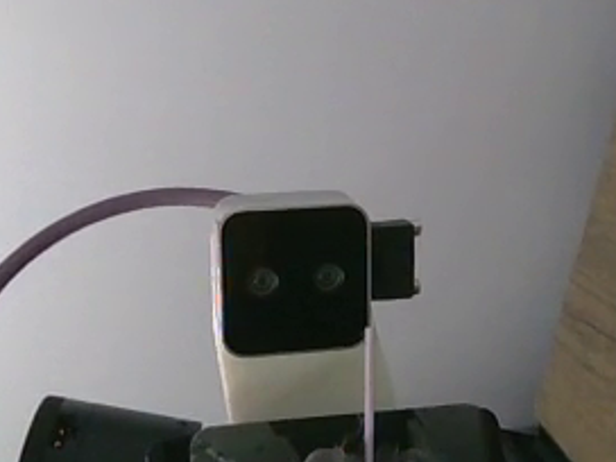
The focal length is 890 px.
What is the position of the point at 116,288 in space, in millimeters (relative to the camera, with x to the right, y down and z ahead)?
(-146, 44, 690)

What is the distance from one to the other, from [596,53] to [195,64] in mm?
317

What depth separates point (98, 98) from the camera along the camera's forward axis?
0.674 metres

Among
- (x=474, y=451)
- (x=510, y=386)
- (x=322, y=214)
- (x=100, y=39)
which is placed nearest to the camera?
(x=474, y=451)

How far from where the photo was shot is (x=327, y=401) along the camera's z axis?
249 mm

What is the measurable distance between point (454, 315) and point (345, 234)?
0.499 m

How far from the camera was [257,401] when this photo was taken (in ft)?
0.808

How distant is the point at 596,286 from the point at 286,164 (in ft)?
0.824

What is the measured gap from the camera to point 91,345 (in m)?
0.697

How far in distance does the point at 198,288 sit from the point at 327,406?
453 millimetres

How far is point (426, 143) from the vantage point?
0.697 m

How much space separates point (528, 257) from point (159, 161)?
0.305m

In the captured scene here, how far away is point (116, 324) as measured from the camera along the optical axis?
2.281ft

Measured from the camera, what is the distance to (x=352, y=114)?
69.0 cm

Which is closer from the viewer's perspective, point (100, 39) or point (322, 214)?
point (322, 214)

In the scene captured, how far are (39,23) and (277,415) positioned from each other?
1.639 feet

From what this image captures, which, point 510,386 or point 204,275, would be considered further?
point 510,386

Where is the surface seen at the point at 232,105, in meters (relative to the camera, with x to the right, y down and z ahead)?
(-0.058, -0.097, 0.683)

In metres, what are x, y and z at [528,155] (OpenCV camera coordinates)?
(0.178, -0.061, 0.702)

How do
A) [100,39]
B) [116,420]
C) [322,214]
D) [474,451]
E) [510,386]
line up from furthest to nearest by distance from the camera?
[510,386] > [100,39] > [116,420] > [322,214] > [474,451]

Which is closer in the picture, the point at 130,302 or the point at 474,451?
the point at 474,451

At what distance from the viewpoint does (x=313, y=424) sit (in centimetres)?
23.1

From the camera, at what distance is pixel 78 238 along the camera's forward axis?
0.681m
